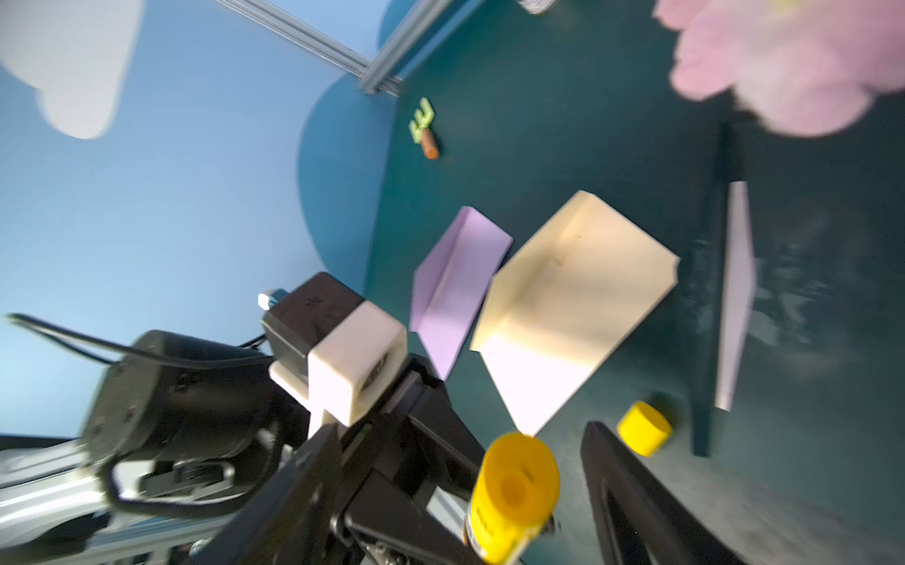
If a banner gradually covered the image from the top down, which of the cream envelope at x=572, y=303 or the loose yellow cap at x=644, y=435 would be hidden first?
the cream envelope
If pixel rows were numbered from the bottom of the photo upward, which of the cream envelope at x=572, y=303 or the loose yellow cap at x=644, y=435 would sit on a higher-numbered row?
the cream envelope
